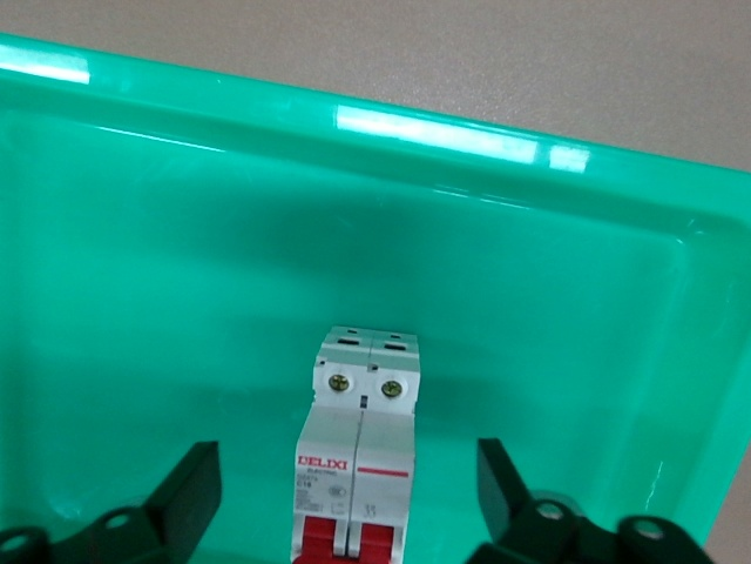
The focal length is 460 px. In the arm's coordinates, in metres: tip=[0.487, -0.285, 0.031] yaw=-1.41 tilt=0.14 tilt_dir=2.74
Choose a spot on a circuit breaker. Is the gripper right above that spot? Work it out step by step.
Circuit breaker: at (358, 447)
Where the gripper would land: (348, 449)
Gap right in the image ≈ 0.006 m
Gap up in the image ≈ 0.019 m
Image right, in the arm's axes = (cos(yaw), sin(yaw)) = (cos(-1.41), sin(-1.41)) = (0.160, -0.987)
Image up, in the arm's axes = (-sin(yaw), cos(yaw)) = (0.987, 0.160)
Move = gap right × image right + gap up × image up = 0.006 × (0.160, -0.987) + 0.019 × (0.987, 0.160) = (0.020, -0.003) m
New position = tip + move = (0.487, -0.285) + (0.020, -0.003) = (0.507, -0.288) m
Distance to move = √(0.020² + (-0.003)²) = 0.02022 m
Lined up (within 0.02 m)? 0.02022 ≥ 0.02, so no
